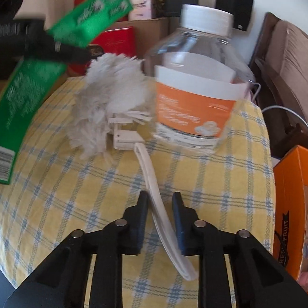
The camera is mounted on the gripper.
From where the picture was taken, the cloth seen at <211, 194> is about 5 inches away.
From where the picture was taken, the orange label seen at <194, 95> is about 3 inches away.
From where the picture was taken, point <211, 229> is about 3 inches away.
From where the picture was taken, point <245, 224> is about 4 inches away.
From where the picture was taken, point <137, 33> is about 17 inches away.
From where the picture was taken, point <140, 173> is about 6 inches away.
